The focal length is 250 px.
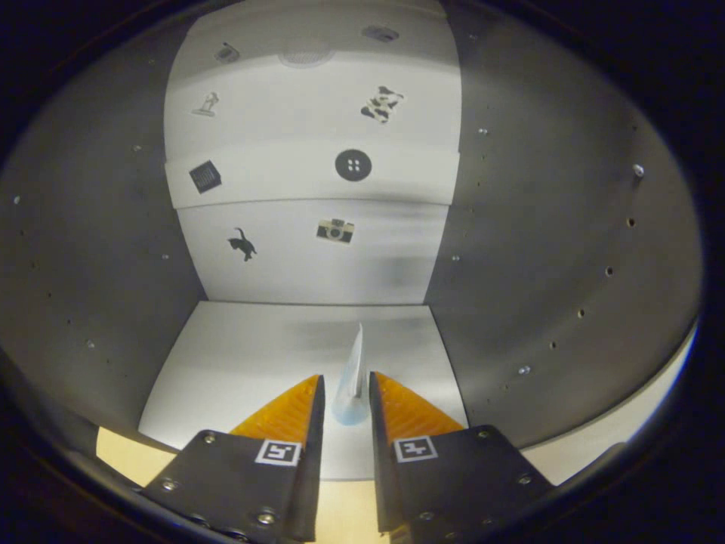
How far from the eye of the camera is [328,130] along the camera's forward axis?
0.689 ft

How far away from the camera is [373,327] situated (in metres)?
0.280

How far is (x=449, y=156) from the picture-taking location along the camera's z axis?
23.0 centimetres

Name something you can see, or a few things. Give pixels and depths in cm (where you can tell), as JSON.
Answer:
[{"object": "open cabinet", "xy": [85, 249]}, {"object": "white back wall", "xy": [312, 257], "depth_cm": 29.7}]

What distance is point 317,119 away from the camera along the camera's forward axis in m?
0.201

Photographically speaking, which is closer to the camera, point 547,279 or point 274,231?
point 547,279

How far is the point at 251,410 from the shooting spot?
173 millimetres

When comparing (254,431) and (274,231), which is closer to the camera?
(254,431)

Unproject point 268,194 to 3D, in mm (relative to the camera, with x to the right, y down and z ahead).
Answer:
(-101, -99, 246)

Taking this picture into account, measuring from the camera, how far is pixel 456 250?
254 mm

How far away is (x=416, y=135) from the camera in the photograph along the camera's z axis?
21.7 centimetres

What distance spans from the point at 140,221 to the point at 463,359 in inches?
14.69

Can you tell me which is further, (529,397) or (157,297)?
(157,297)

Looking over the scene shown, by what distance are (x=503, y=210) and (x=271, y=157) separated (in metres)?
0.227

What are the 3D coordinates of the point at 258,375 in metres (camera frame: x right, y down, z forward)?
(-0.101, 0.117, 0.208)

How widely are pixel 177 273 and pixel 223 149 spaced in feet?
0.606

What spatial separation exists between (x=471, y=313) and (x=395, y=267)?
124 millimetres

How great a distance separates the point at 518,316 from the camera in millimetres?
151
